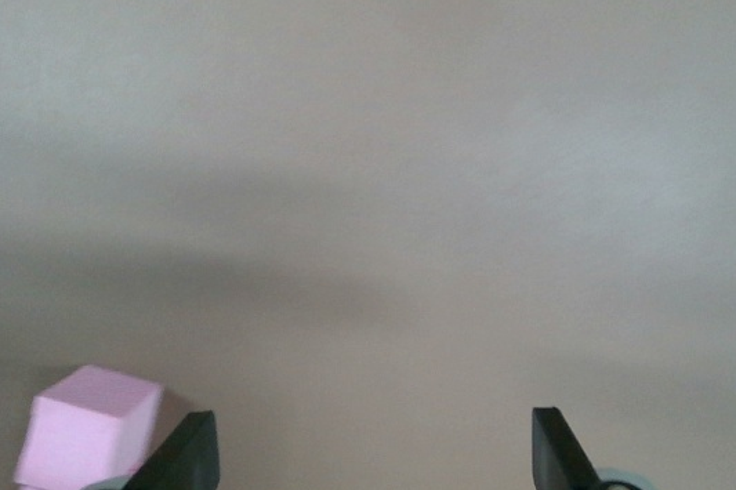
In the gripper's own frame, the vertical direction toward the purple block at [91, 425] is down.
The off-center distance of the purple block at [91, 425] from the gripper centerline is 19.8 centimeters left.
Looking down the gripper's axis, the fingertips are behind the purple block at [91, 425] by 17.5 centimeters.
